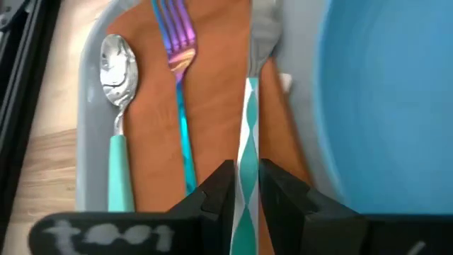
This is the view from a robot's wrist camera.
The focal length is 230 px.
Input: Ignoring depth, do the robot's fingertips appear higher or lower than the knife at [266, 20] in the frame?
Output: lower
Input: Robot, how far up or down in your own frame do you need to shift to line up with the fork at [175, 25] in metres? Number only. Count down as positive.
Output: -0.071
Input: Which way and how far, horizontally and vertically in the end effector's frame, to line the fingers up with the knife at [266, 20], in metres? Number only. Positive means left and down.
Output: [-0.013, -0.071]
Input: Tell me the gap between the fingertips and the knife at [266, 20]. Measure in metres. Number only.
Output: 0.094
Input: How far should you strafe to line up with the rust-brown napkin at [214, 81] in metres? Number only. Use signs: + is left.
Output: 0.019
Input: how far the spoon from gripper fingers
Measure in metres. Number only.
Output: 0.138
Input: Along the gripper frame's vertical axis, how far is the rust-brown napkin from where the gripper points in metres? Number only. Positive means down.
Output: -0.034
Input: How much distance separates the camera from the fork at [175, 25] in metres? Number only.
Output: 0.168
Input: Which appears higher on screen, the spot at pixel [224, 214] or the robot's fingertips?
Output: the robot's fingertips
